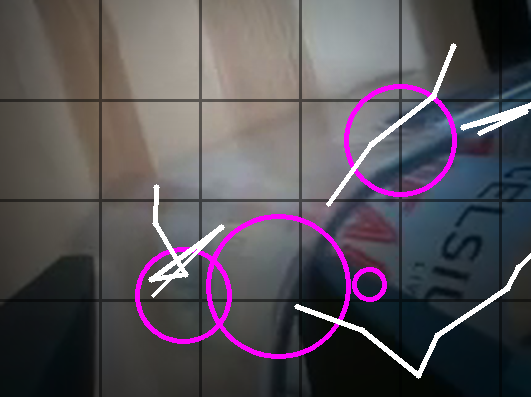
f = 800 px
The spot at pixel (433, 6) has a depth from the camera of 266 mm.
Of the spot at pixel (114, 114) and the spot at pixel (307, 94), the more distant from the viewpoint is the spot at pixel (307, 94).
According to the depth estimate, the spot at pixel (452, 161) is 150 mm from the camera.
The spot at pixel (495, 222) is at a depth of 124 mm.
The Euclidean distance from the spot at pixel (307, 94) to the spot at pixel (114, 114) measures 62 mm.
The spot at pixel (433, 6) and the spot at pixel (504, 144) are 116 mm apart.
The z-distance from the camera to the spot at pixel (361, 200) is 148 mm.
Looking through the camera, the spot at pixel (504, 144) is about 162 mm away.
